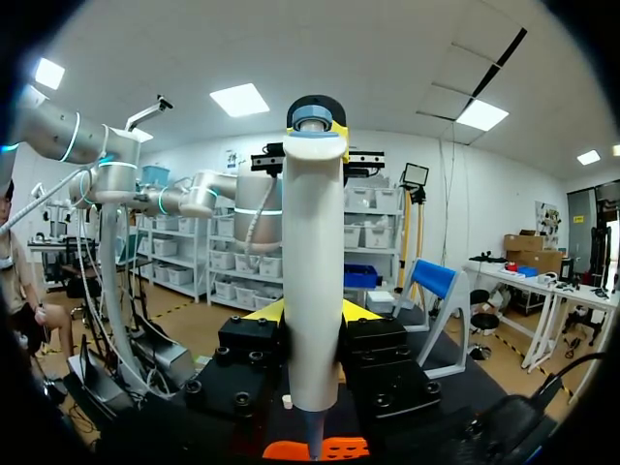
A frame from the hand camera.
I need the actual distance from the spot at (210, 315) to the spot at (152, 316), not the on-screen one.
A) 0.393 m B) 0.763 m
B
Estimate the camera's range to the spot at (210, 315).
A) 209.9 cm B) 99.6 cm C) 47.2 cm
A
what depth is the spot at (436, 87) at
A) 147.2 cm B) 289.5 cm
A
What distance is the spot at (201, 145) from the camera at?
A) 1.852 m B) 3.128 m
B
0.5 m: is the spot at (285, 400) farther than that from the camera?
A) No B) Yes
A
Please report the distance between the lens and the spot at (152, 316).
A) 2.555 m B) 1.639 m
B
